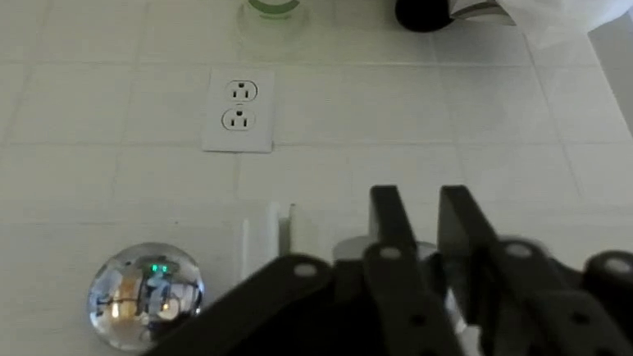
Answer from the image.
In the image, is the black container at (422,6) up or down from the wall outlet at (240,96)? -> Up.
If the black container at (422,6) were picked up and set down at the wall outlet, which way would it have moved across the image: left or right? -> Left.
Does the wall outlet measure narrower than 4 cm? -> No.
